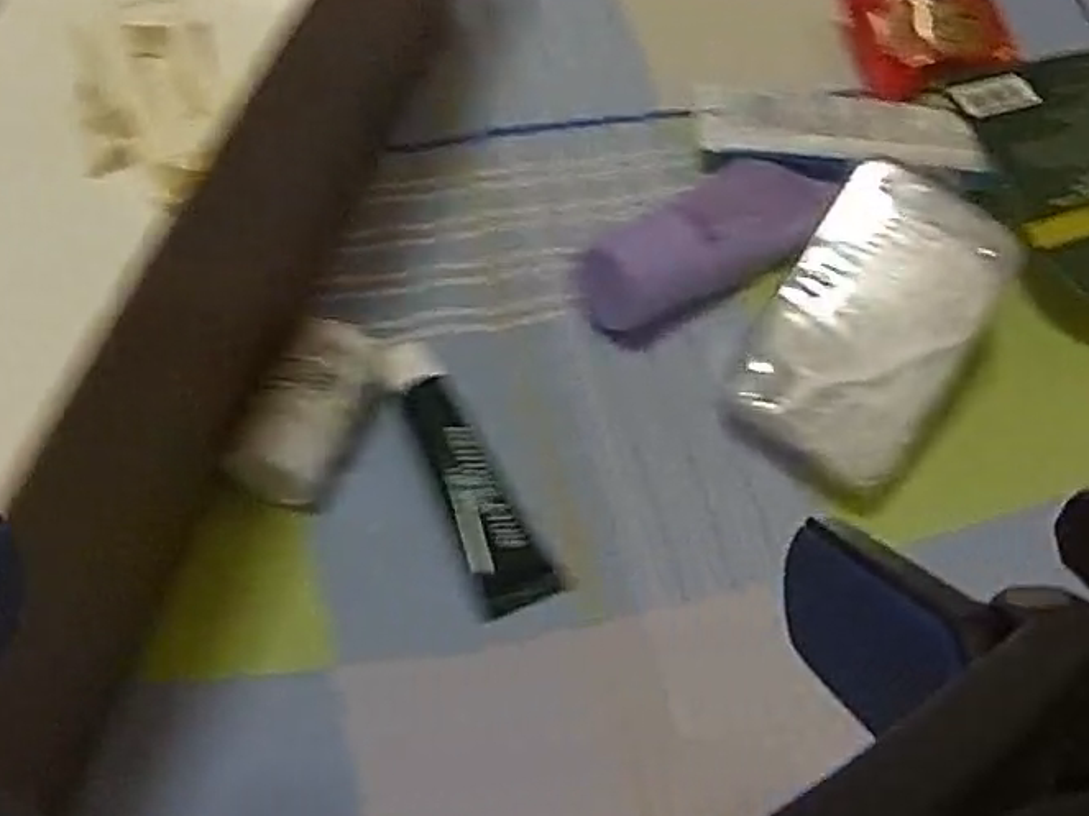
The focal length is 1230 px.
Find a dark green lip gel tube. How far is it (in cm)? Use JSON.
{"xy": [510, 565], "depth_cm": 31.8}
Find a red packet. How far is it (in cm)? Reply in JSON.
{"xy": [910, 40], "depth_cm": 43.4}
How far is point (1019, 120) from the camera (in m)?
0.40
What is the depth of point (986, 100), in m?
0.41
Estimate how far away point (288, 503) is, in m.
0.32
